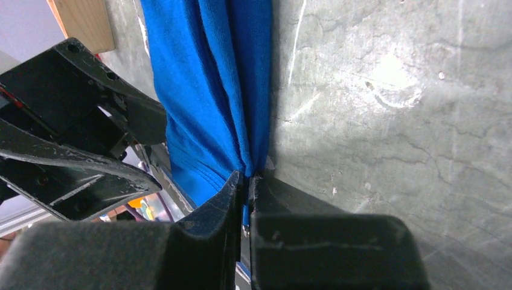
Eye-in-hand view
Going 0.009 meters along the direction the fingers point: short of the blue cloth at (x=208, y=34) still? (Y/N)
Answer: Y
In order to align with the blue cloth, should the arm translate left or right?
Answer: left
